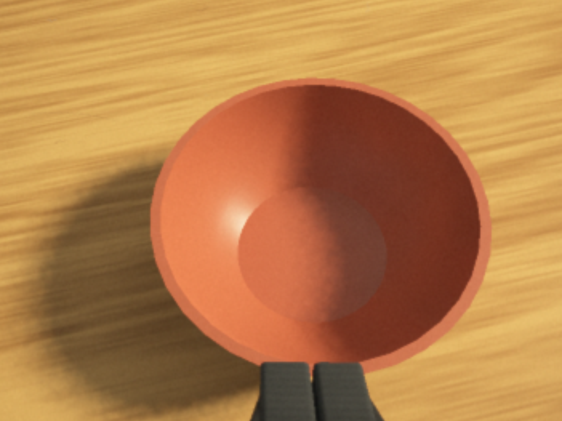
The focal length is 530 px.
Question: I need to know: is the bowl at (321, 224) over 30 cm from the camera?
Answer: No.

